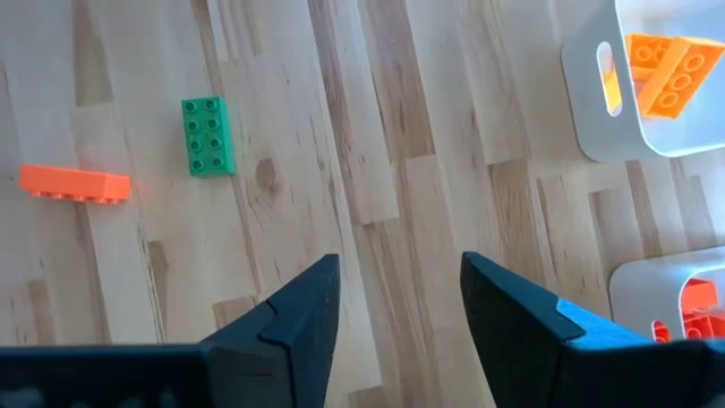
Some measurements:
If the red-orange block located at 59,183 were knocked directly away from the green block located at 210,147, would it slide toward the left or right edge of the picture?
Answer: left
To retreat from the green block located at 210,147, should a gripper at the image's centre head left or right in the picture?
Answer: right
